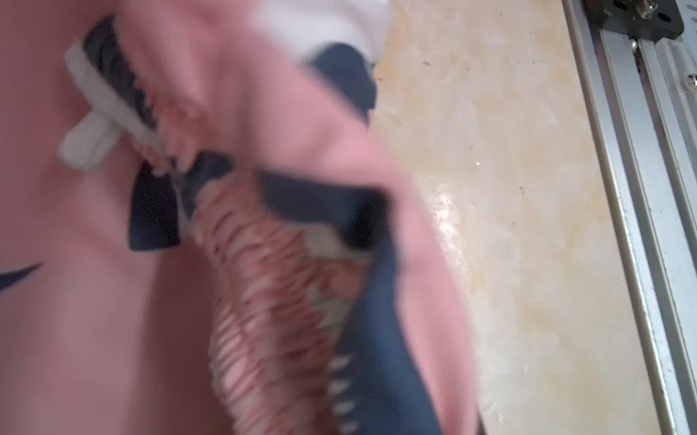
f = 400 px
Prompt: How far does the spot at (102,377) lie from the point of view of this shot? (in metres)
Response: 0.121m.

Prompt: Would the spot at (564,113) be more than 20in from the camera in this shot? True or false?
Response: False.

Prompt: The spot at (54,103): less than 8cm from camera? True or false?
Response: False.

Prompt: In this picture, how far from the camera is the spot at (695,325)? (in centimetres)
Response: 16.0cm.

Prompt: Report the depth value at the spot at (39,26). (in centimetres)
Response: 14.5cm.

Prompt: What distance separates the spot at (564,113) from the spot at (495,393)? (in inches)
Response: 5.2in.

